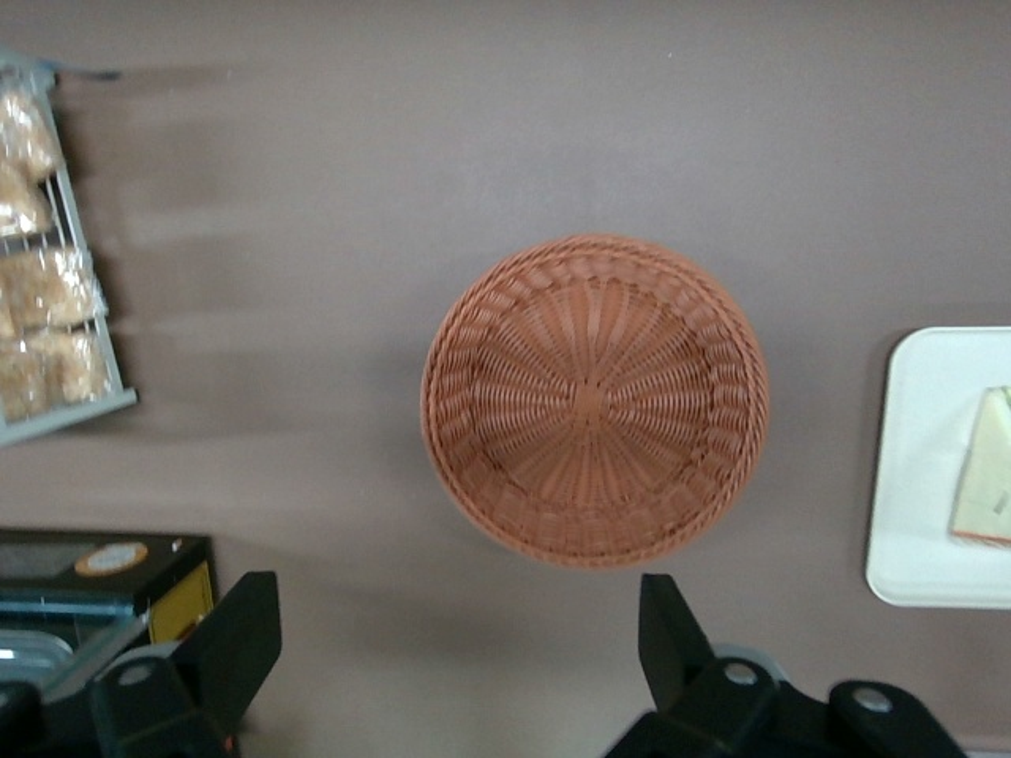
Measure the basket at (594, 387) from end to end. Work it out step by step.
Physical size ≈ 28.8 cm
Edges: (422, 401), (766, 401)
Apparent size = 766 - 422 = 344 px
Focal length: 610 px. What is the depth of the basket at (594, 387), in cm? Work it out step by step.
Distance from the camera = focal length · physical size / apparent size = 610 · 28.8 / 344 = 51.1 cm
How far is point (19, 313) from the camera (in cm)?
55.5
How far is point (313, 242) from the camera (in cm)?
56.9
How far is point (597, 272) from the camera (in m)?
0.527
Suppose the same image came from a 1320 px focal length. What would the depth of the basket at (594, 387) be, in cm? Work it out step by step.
Distance from the camera = focal length · physical size / apparent size = 1320 · 28.8 / 344 = 110.5 cm
